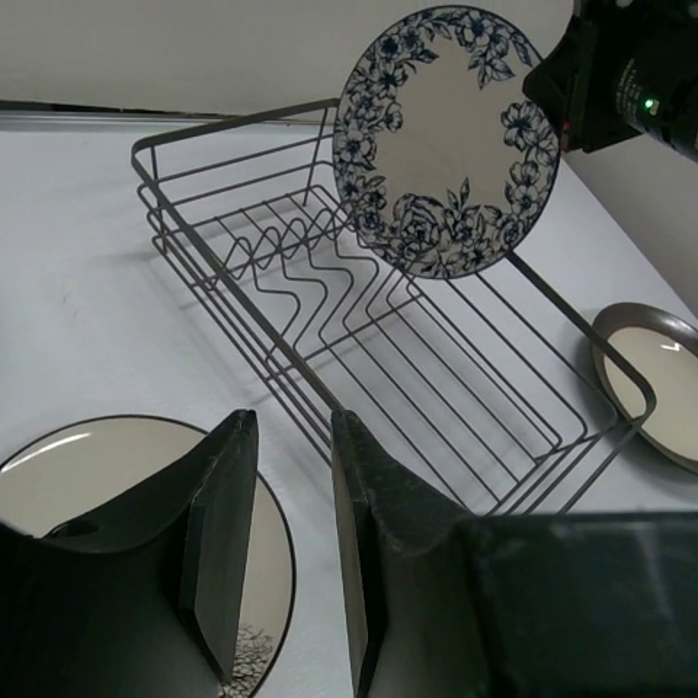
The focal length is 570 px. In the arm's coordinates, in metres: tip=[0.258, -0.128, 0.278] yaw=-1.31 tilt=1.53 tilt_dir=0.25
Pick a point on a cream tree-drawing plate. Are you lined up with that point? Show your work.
Cream tree-drawing plate: at (85, 464)
Spot straight below the gripper: (182, 628)
Gap right in the picture ~ -0.080 m
Gap up in the picture ~ 0.099 m
Picture right, in the arm's axes = (cos(yaw), sin(yaw)) = (cos(-1.31), sin(-1.31)) = (0.258, -0.966)
Picture up, in the arm's axes = (-sin(yaw), cos(yaw)) = (0.966, 0.258)
Move = gap right * picture right + gap up * picture up = -0.080 * (0.258, -0.966) + 0.099 * (0.966, 0.258) = (0.075, 0.103) m
New position = tip + move = (0.258, -0.128) + (0.075, 0.103) = (0.333, -0.025) m
Distance to move = sqrt(0.075**2 + 0.103**2) = 0.127 m
Lined up (within 0.02 m)? 0.127 >= 0.02, so no
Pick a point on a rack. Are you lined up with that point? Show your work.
Rack: at (460, 370)
Spot straight below the gripper: (182, 628)
Gap right in the picture ~ 0.236 m
Gap up in the picture ~ 0.247 m
Picture right, in the arm's axes = (cos(yaw), sin(yaw)) = (cos(-1.31), sin(-1.31)) = (0.258, -0.966)
Picture up, in the arm's axes = (-sin(yaw), cos(yaw)) = (0.966, 0.258)
Move = gap right * picture right + gap up * picture up = 0.236 * (0.258, -0.966) + 0.247 * (0.966, 0.258) = (0.299, -0.164) m
New position = tip + move = (0.258, -0.128) + (0.299, -0.164) = (0.557, -0.292) m
Distance to move = sqrt(0.299**2 + (-0.164)**2) = 0.341 m
Lined up (within 0.02 m)? 0.341 >= 0.02, so no
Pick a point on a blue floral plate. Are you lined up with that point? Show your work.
Blue floral plate: at (447, 156)
Spot straight below the gripper: (182, 628)
Gap right in the picture ~ 0.153 m
Gap up in the picture ~ 0.338 m
Picture right, in the arm's axes = (cos(yaw), sin(yaw)) = (cos(-1.31), sin(-1.31)) = (0.258, -0.966)
Picture up, in the arm's axes = (-sin(yaw), cos(yaw)) = (0.966, 0.258)
Move = gap right * picture right + gap up * picture up = 0.153 * (0.258, -0.966) + 0.338 * (0.966, 0.258) = (0.366, -0.061) m
New position = tip + move = (0.258, -0.128) + (0.366, -0.061) = (0.624, -0.189) m
Distance to move = sqrt(0.366**2 + (-0.061)**2) = 0.371 m
Lined up (within 0.02 m)? 0.371 >= 0.02, so no
